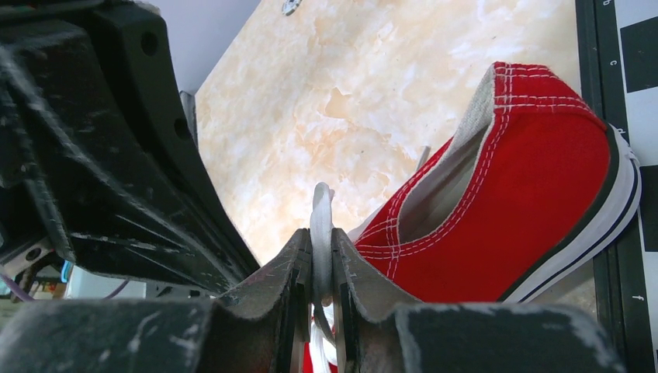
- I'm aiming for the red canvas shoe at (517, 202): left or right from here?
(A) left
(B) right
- B
